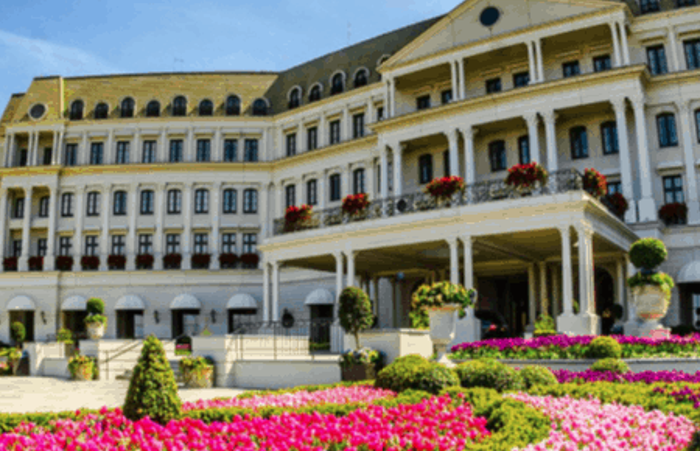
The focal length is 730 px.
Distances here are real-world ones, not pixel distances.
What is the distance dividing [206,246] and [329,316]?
1151cm

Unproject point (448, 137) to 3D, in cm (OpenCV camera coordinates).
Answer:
(495, -433, 3729)

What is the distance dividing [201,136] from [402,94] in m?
16.8

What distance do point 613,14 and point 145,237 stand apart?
106 feet

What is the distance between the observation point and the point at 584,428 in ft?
28.2

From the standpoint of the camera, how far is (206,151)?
51.8 m

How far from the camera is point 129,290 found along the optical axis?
47.9 m

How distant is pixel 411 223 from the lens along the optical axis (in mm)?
26419

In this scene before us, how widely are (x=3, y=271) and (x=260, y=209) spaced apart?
57.9 feet

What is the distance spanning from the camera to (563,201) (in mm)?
23072

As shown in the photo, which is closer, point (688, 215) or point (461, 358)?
point (461, 358)

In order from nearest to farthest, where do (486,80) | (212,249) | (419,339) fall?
1. (419,339)
2. (486,80)
3. (212,249)

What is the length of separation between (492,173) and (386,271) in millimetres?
7538

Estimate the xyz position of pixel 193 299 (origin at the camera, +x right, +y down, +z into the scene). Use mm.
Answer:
(-10074, 4804, 46754)

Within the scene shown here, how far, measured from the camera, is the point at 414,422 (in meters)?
9.27

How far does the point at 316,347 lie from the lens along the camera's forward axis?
29.9 m

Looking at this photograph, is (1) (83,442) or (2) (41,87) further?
(2) (41,87)

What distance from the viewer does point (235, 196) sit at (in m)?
50.0

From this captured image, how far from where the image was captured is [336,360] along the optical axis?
65.9 feet

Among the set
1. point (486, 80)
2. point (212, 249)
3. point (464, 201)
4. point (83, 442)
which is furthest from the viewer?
point (212, 249)

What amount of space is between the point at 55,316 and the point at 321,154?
20.4 metres

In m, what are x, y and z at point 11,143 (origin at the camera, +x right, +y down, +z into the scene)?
(-23.84, -5.66, 52.01)

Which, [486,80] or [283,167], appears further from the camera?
[283,167]
